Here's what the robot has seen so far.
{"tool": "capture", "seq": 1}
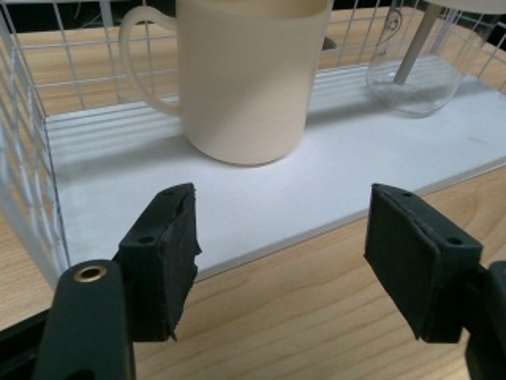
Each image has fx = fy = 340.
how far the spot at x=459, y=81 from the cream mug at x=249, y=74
about 0.18 meters
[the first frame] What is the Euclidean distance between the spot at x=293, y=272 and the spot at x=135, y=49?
about 0.27 meters
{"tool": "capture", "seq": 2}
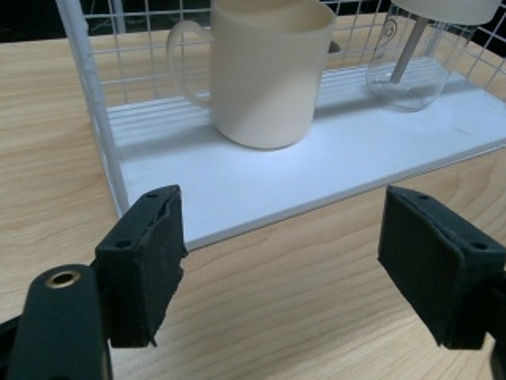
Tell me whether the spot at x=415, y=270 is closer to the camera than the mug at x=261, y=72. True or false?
true
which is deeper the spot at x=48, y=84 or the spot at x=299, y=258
the spot at x=48, y=84
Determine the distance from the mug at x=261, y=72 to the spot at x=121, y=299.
about 0.18 meters
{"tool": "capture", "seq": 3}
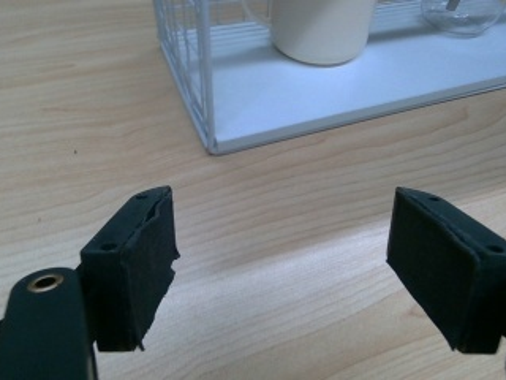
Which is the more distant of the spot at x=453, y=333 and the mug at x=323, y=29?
the mug at x=323, y=29
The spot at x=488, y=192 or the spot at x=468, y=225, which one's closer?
the spot at x=468, y=225
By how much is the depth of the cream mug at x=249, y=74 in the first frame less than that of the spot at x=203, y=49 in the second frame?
0.22 meters
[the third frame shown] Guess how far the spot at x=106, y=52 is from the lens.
about 0.31 meters
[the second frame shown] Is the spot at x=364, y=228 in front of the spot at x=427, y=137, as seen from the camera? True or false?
true
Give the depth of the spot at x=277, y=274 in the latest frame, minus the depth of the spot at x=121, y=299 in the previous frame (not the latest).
0.11 meters
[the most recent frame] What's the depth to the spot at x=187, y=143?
about 0.24 meters
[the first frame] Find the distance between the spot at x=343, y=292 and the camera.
about 0.19 meters
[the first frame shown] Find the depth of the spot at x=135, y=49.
about 0.34 meters
